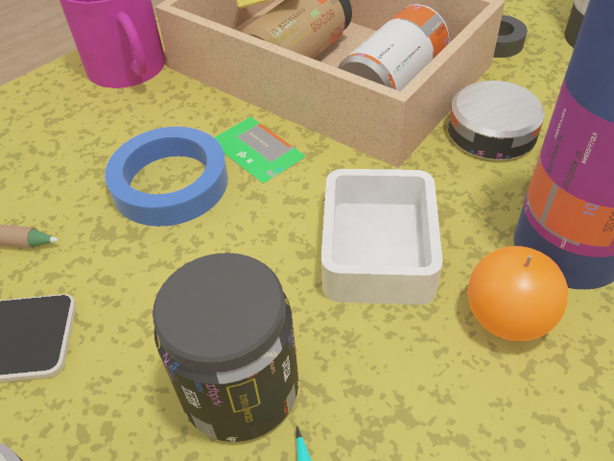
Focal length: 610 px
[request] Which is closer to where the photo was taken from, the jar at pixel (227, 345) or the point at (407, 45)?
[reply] The jar at pixel (227, 345).
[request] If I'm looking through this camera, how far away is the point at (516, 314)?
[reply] 40.2cm.
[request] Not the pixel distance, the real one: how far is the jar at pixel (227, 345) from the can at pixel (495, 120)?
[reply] 35.0cm.
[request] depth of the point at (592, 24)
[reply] 34.6cm.
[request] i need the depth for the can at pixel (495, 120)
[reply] 55.3cm.
